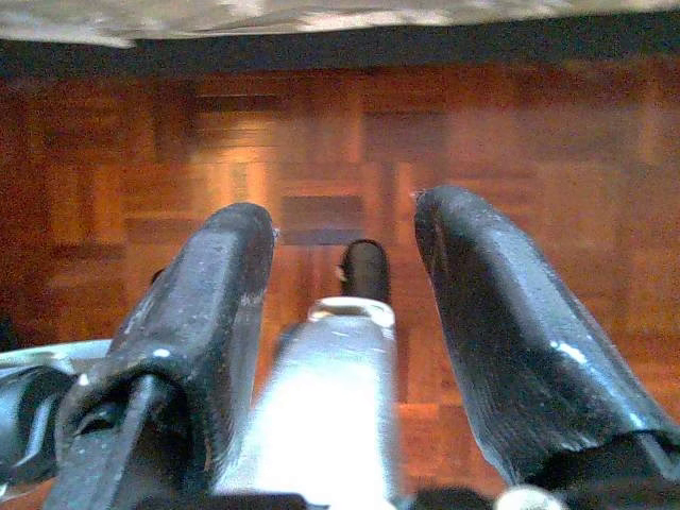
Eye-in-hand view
Along the camera's viewing axis, the spot at <68, 18> is forty-four centimetres out.
The distance between the lens and the spot at <367, 222> is sixty-eight centimetres.
A string stretched from the spot at <68, 18> to the spot at <367, 222> would measure forty-five centimetres.
Relative to the camera, the spot at <587, 183> sits at a depth of sixty-six centimetres.
The distance separating the spot at <420, 165> and the spot at <465, 151> is roughly seven centimetres.
